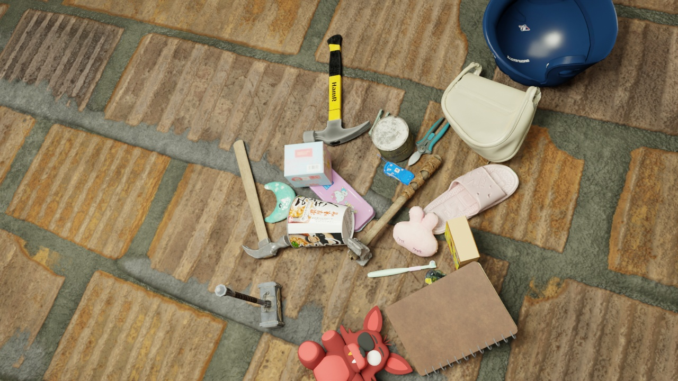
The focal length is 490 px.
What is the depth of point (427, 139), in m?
1.16
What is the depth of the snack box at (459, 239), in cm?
103.2
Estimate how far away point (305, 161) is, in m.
1.09
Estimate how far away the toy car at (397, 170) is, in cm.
114.5
